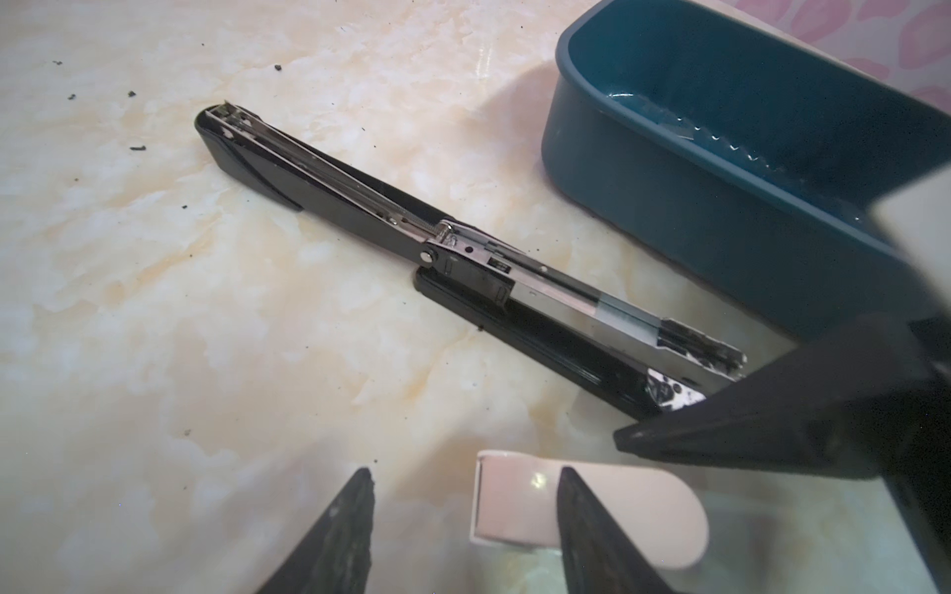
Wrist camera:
The Euclidean distance from the gripper fingertips to the dark teal plastic tray at x=718, y=139 is 315 mm.
